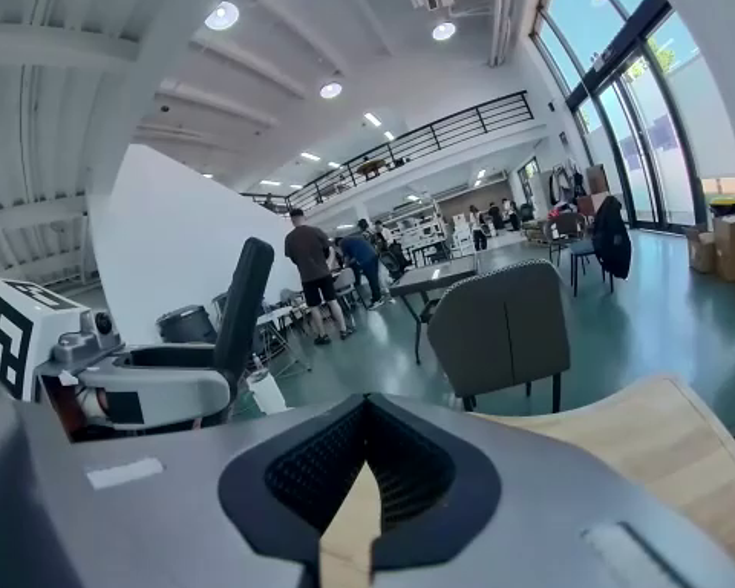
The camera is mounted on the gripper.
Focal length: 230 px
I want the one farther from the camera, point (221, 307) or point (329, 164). Point (329, 164)
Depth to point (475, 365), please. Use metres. 0.62 m
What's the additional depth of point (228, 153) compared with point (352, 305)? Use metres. 1.95 m
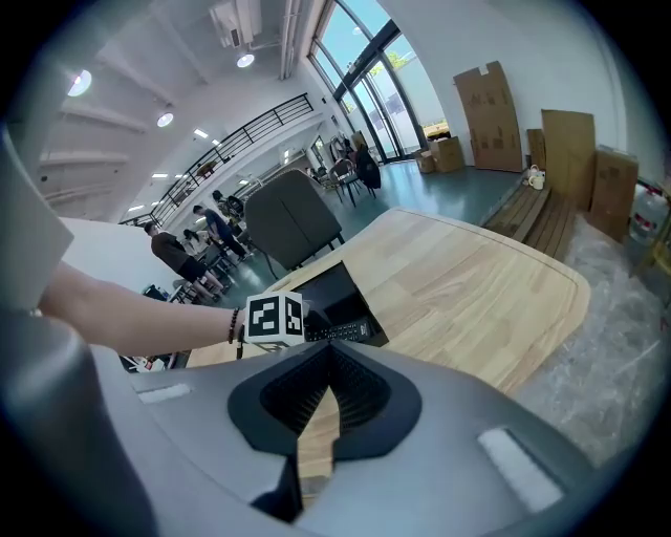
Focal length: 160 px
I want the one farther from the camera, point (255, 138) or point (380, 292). Point (255, 138)
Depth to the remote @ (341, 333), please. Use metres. 0.32 m
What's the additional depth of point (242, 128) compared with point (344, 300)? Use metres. 3.62 m
